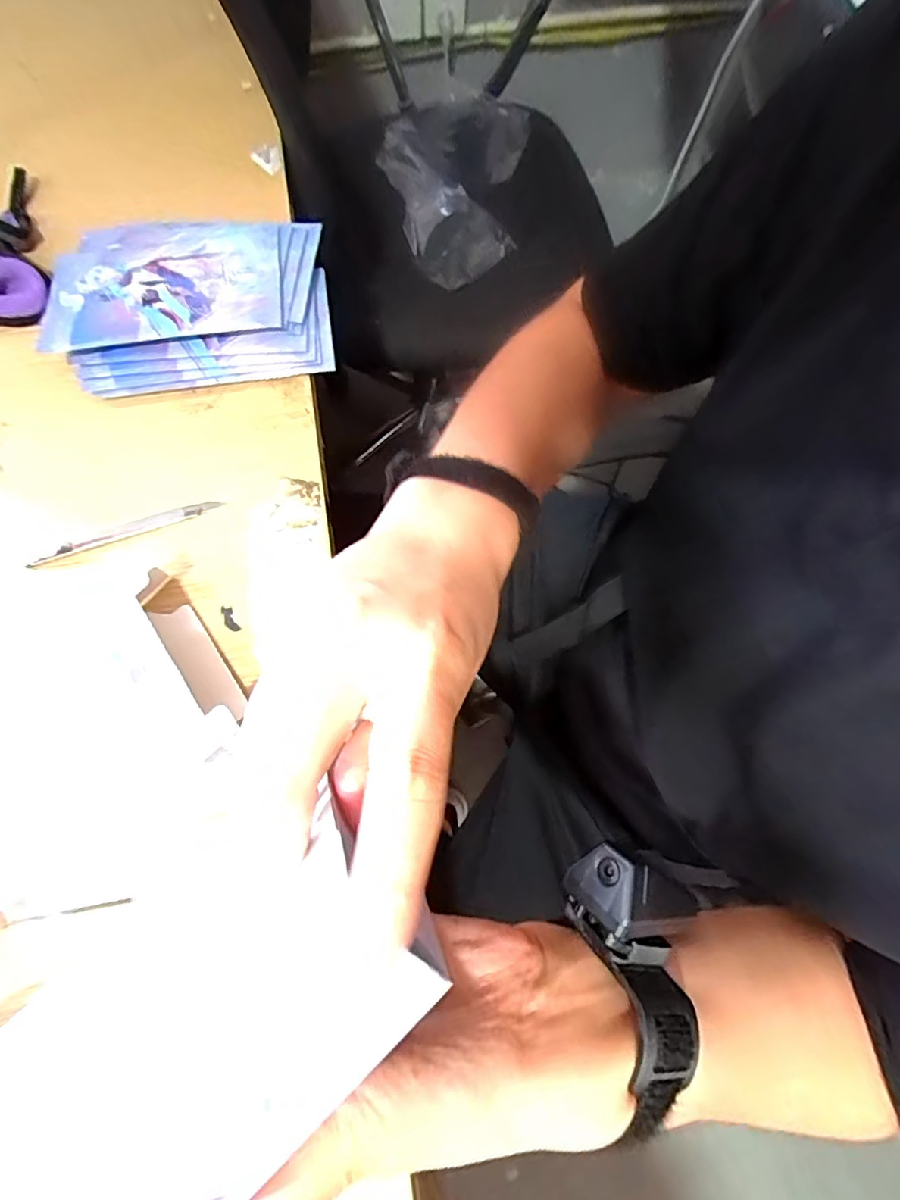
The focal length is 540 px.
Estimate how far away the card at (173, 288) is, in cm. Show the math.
Edges: (48, 297), (280, 269)
Real size: about 19.9 cm
Size in pixels = sqrt((280 - 48)^2 + (297 - 269)^2) = 234 px
Depth = focal length * real size / size in pixels = 540 * 19.9 / 234 = 45.9 cm
